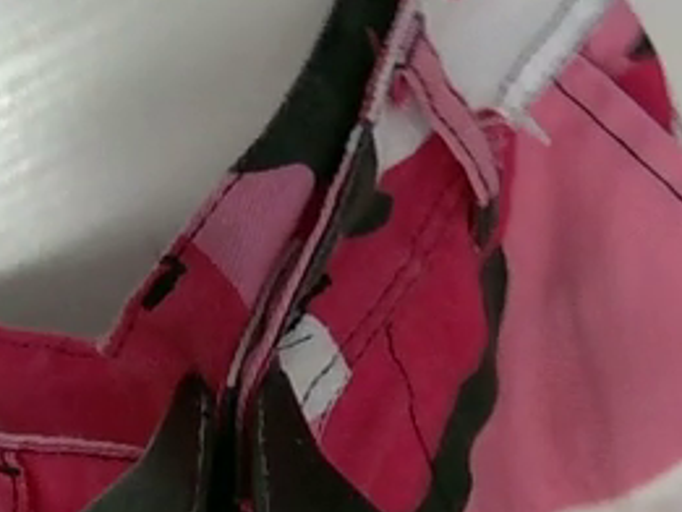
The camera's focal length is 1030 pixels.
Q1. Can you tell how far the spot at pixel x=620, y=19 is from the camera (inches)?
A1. 11.7 in

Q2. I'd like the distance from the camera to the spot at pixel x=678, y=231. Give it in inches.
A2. 11.9 in

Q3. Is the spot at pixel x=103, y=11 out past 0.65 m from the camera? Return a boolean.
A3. False

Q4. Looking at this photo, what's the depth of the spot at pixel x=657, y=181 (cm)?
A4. 30.1 cm

